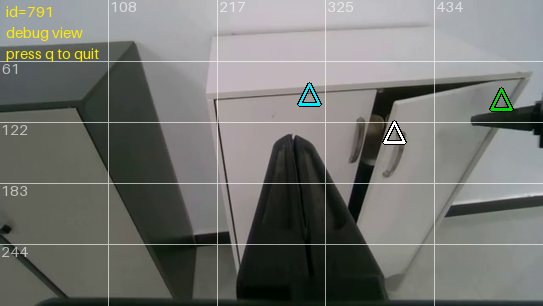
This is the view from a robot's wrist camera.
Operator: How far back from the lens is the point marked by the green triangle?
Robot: 438 millimetres
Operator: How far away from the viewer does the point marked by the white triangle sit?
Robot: 435 millimetres
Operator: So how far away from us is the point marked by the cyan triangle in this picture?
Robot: 392 millimetres
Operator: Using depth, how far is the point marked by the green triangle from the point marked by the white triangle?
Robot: 177 millimetres
